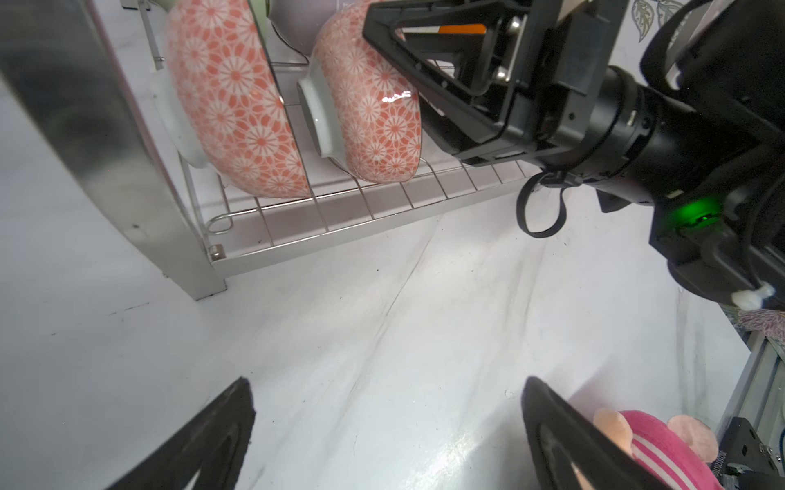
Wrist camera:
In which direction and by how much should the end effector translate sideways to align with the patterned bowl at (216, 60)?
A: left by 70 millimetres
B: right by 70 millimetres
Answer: A
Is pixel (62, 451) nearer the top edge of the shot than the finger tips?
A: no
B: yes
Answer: A
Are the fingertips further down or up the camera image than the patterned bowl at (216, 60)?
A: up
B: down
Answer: B
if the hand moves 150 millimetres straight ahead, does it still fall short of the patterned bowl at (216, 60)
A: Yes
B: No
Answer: B
